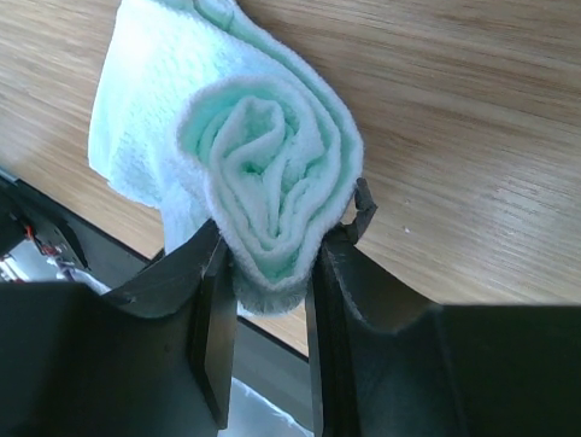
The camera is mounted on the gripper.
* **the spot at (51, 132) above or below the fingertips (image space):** above
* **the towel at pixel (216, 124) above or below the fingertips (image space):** above
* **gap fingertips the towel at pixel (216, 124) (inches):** 1.5
